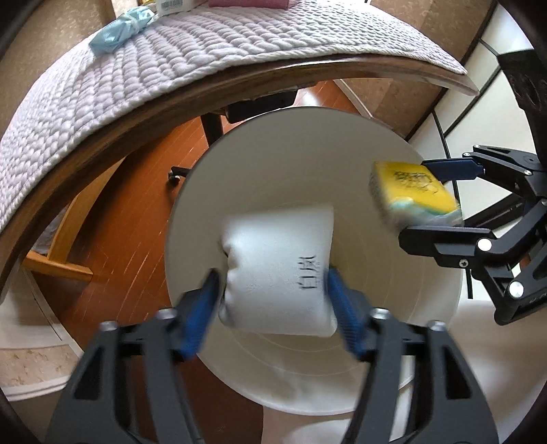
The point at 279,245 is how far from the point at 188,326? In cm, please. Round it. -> 7
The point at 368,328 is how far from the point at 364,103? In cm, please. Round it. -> 170
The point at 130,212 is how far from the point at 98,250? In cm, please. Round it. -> 35
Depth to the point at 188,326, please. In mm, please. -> 66
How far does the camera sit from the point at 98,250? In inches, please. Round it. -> 40
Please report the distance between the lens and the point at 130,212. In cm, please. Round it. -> 113
